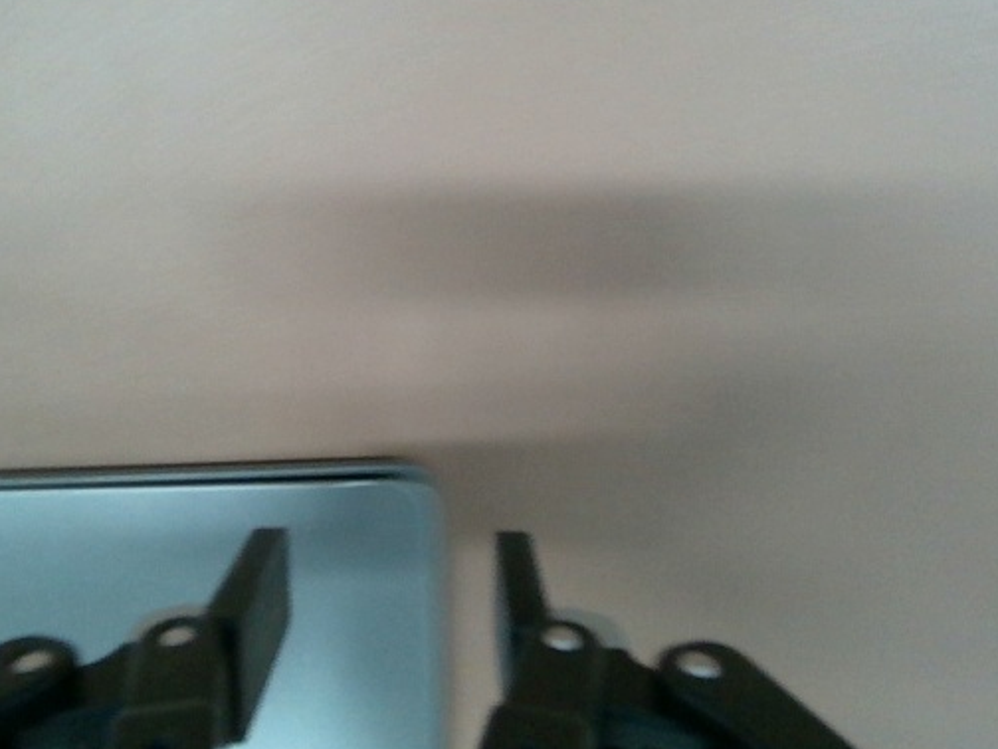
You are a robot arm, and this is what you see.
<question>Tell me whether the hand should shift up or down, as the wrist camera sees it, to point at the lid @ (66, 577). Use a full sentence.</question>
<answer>In the camera picture, the jaws need to travel toward the lid @ (66, 577) by going down.</answer>
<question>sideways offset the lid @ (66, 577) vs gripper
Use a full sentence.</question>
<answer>In the left-right direction, the lid @ (66, 577) is displaced from the claw by 3.9 in to the left.</answer>
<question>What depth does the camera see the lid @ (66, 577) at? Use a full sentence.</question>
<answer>The range from the camera to the lid @ (66, 577) is 8.7 in.</answer>
